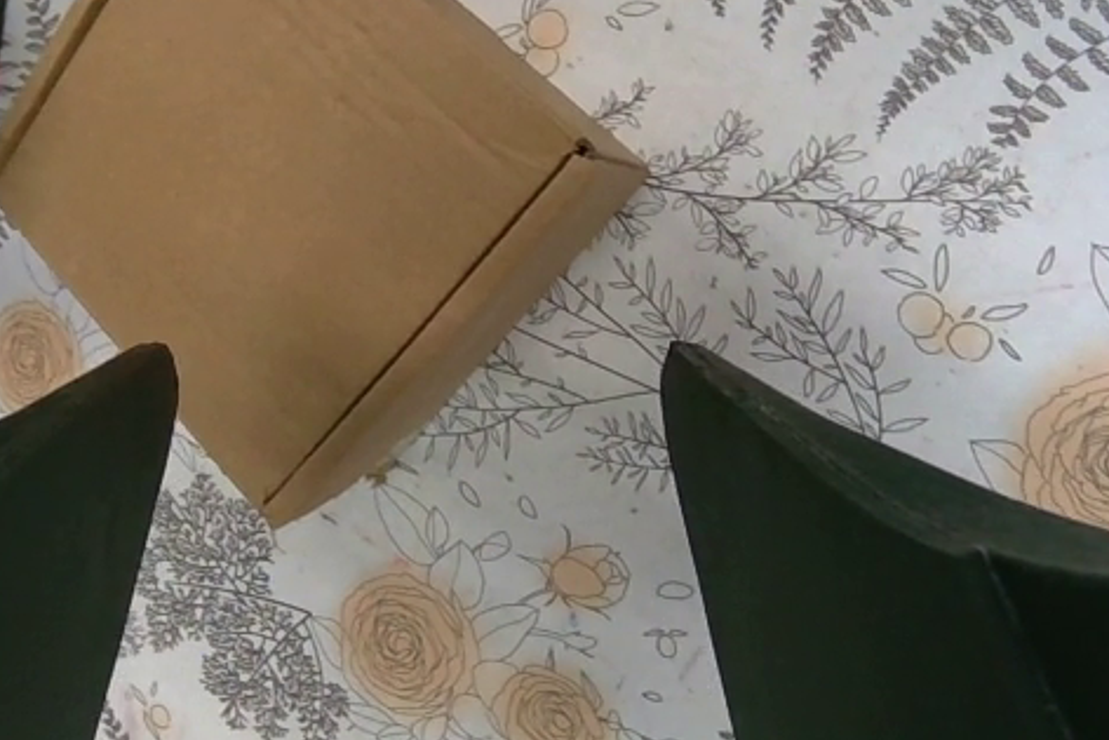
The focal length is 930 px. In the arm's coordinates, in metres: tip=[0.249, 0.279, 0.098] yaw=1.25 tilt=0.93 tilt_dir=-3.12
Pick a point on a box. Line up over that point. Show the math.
Box: at (287, 167)
Going straight down, the gripper lands at: (559, 321)
Offset right in the image ≈ -0.039 m
Offset up in the image ≈ 0.034 m
Image right, in the arm's axes = (cos(yaw), sin(yaw)) = (cos(1.25), sin(1.25)) = (0.315, 0.949)
Image up, in the arm's axes = (-sin(yaw), cos(yaw)) = (-0.949, 0.315)
Move = offset right × image right + offset up × image up = -0.039 × (0.315, 0.949) + 0.034 × (-0.949, 0.315) = (-0.045, -0.026) m
Goal = tip + move = (0.249, 0.279) + (-0.045, -0.026) = (0.204, 0.253) m
Distance to move = √((-0.045)² + (-0.026)²) = 0.052 m
Lined up to begin with (within 0.02 m)? 0.052 ≥ 0.02, so no
